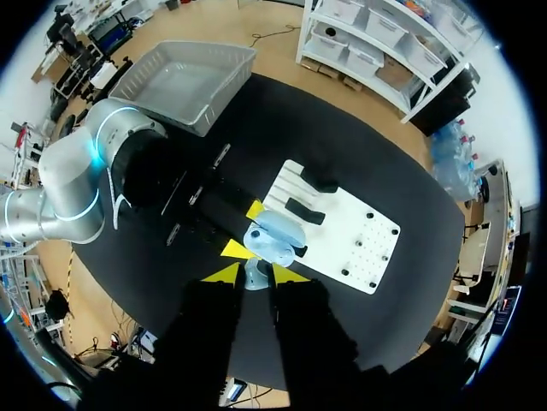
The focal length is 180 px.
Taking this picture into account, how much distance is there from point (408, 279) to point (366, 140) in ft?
1.146

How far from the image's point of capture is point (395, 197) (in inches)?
12.93

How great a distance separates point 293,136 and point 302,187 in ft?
0.356

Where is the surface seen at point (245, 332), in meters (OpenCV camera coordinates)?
(-0.033, 0.259, 0.283)

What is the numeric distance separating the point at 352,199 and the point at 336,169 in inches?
2.65

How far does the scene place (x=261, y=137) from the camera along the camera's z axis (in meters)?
0.344

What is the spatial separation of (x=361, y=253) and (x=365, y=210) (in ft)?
0.284

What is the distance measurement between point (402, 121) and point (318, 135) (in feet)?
5.191

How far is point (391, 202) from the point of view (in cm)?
32.6

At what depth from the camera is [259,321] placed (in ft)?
0.944

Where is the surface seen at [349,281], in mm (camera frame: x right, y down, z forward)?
(166, 157, 295)

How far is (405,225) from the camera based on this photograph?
31.8 cm

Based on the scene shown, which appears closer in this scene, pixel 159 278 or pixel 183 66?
pixel 159 278

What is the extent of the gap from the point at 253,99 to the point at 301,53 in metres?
1.390

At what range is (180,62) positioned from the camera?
0.384 metres

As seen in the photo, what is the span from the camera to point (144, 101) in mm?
365

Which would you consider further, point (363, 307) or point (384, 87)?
point (384, 87)

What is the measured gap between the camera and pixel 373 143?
13.73 inches

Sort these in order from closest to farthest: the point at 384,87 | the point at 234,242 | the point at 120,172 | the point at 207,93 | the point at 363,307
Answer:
the point at 120,172 → the point at 234,242 → the point at 363,307 → the point at 207,93 → the point at 384,87

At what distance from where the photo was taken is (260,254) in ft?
0.512

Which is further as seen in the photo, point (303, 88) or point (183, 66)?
point (303, 88)

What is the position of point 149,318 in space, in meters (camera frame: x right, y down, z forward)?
(-0.251, 0.261, 0.276)

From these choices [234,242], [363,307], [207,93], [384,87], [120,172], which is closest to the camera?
[120,172]
